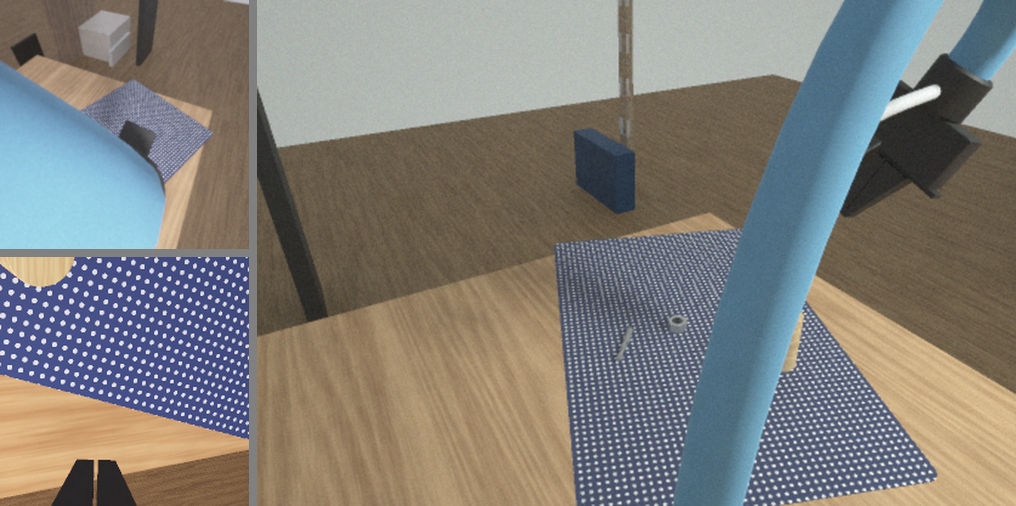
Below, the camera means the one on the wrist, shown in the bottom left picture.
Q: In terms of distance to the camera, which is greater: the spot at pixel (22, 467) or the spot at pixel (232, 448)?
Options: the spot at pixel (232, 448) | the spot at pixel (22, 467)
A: the spot at pixel (232, 448)
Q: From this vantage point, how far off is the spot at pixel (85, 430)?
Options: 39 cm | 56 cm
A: 39 cm
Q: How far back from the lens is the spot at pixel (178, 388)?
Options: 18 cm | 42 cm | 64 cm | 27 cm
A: 42 cm
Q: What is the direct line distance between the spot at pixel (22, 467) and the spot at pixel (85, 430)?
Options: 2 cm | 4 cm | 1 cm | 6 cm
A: 6 cm
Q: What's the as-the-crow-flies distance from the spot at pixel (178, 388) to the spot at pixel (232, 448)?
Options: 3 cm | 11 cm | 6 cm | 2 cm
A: 11 cm
